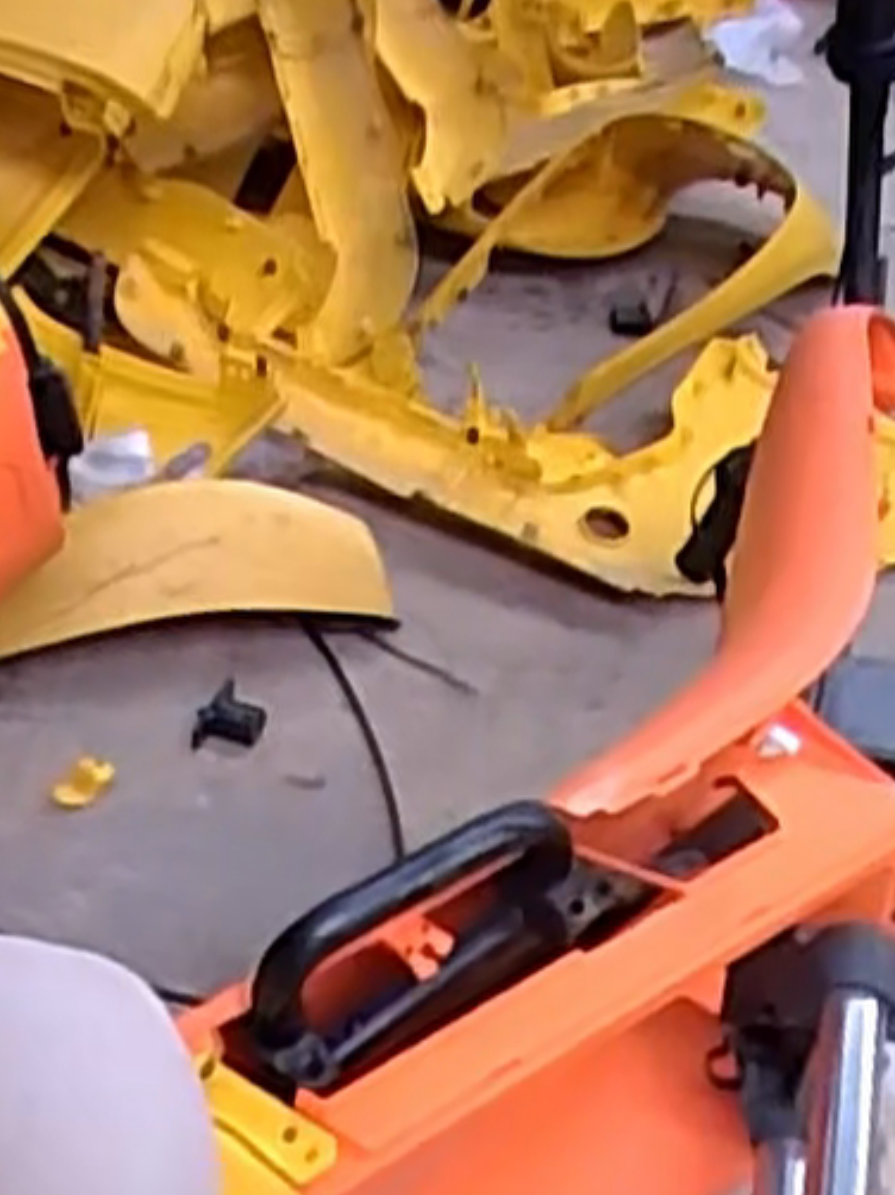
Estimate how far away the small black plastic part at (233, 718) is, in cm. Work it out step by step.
Edge pixels: (194, 715), (268, 715)
Real size ≈ 5.2 cm
Apparent size = 268 − 194 = 74 px
Focal length ≈ 1680 px
Distance from the camera = focal length × real size / apparent size = 1680 × 5.2 / 74 = 118.1 cm
